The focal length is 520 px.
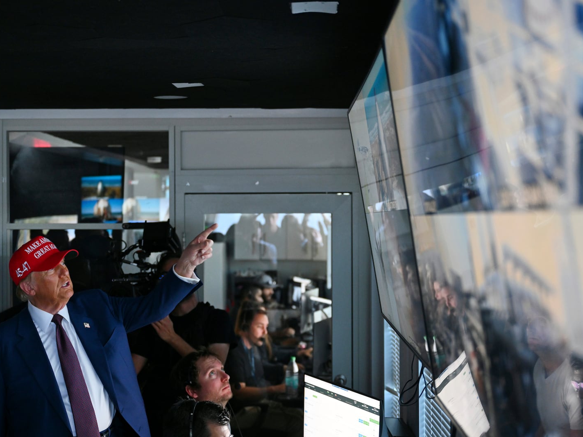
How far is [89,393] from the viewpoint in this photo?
211 cm

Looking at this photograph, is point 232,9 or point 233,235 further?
point 233,235

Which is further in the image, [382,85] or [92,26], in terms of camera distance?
[92,26]

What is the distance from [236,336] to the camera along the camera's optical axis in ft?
10.9

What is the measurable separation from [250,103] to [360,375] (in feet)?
6.08

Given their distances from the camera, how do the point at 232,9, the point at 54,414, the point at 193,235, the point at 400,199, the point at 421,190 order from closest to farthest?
the point at 421,190 < the point at 400,199 < the point at 232,9 < the point at 54,414 < the point at 193,235

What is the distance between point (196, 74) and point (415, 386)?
5.99 ft

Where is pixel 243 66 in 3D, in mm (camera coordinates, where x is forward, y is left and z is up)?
(2319, 213, 679)

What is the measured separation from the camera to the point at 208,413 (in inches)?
75.5

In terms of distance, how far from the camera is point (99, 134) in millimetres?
3422

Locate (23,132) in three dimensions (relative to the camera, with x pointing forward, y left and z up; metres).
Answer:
(3.45, 1.79, 0.58)

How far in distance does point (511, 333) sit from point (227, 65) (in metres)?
1.92

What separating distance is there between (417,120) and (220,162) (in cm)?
247

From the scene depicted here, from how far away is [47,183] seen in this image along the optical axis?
3479 mm

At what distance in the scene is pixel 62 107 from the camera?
10.8 ft

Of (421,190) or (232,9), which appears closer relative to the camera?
(421,190)

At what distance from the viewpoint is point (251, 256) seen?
3.38 meters

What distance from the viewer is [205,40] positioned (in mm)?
1950

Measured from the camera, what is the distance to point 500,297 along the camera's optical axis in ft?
2.28

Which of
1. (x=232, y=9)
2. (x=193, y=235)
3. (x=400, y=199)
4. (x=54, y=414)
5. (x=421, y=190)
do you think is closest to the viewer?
(x=421, y=190)

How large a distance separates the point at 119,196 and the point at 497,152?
3.12 metres

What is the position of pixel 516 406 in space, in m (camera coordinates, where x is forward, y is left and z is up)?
(0.67, -0.29, -0.24)

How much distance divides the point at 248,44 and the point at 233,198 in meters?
1.48
